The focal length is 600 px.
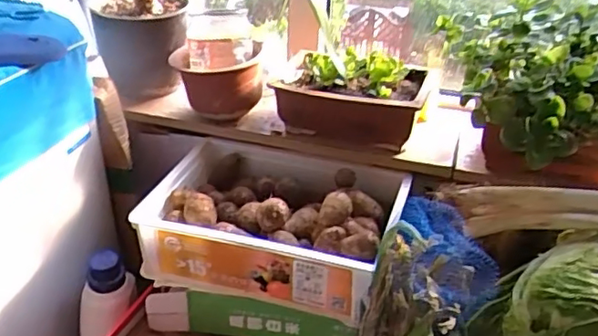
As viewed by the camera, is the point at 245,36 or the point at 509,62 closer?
the point at 509,62

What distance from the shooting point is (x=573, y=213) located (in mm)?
799

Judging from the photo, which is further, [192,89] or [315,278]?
[192,89]

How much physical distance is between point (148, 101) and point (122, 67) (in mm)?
82

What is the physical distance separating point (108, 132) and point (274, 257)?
1.280ft

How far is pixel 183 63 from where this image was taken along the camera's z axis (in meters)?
1.05

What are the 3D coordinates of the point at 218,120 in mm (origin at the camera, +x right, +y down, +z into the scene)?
(-141, -82, 1054)

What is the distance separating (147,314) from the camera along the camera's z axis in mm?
917

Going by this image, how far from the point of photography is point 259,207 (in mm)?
864

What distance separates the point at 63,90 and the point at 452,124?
26.35 inches

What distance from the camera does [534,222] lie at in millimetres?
801

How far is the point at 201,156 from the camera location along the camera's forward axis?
41.79 inches

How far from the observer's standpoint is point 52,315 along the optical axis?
0.94m

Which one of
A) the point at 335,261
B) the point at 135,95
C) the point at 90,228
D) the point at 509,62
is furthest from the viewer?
the point at 135,95

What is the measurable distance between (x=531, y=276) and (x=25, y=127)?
2.260 ft

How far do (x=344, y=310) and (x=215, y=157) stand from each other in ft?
1.26

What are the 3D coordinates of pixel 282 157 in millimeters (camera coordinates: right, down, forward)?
(-29, -18, 1050)

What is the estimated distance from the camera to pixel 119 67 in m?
1.10

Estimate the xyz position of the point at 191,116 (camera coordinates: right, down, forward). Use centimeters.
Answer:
(-19.2, -9.2, 108.0)

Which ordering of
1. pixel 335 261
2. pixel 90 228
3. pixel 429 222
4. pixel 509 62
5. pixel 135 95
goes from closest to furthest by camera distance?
pixel 429 222, pixel 335 261, pixel 509 62, pixel 90 228, pixel 135 95

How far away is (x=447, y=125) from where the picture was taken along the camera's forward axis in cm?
111.9

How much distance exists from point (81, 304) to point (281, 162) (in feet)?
1.30
